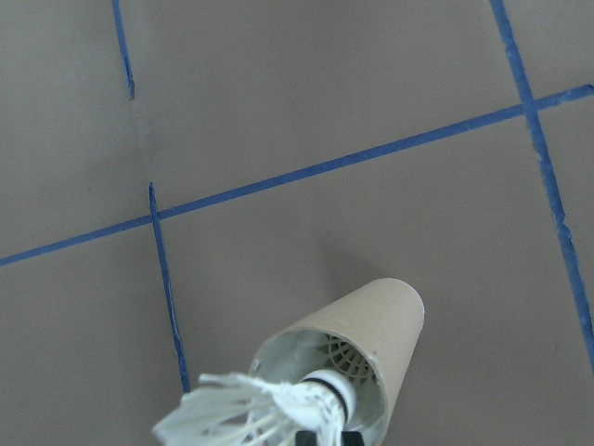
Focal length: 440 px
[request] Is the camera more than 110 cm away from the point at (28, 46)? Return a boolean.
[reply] False
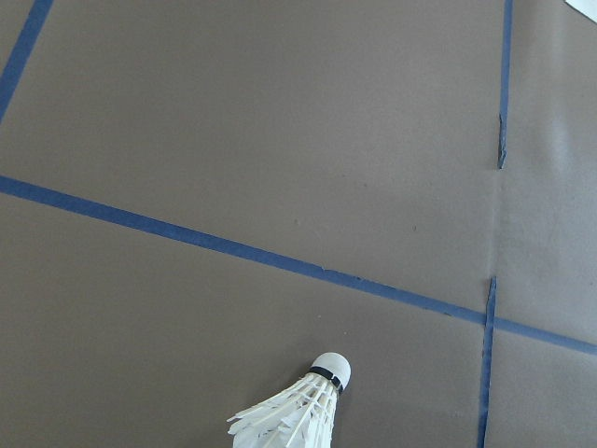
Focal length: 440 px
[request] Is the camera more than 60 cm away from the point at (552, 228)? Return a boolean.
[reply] False
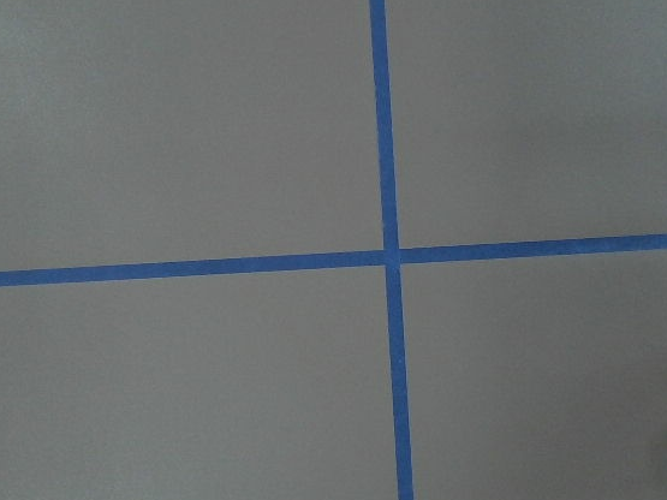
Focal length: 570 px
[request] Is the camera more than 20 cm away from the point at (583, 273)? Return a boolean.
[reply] True
